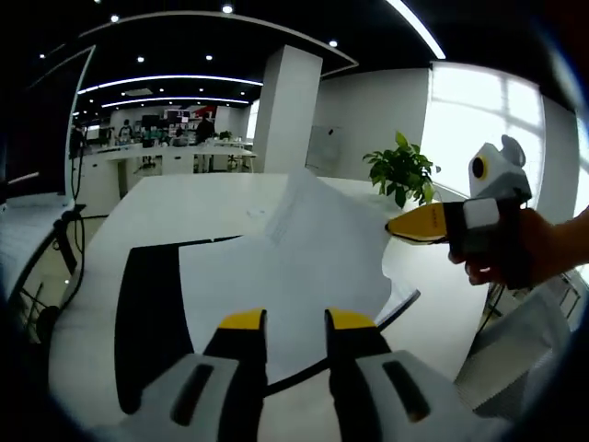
the point at (399, 93) depth value: 2.12 m.
distance from the point at (399, 93) to the point at (189, 101): 6.28 m.
depth to the point at (243, 154): 2.29 m.
the point at (189, 101) vs the point at (215, 153) nearer camera: The point at (215, 153).
the point at (163, 128)/the point at (389, 82) farther from lens: The point at (163, 128).
measured depth of the point at (291, 81): 2.37 m.
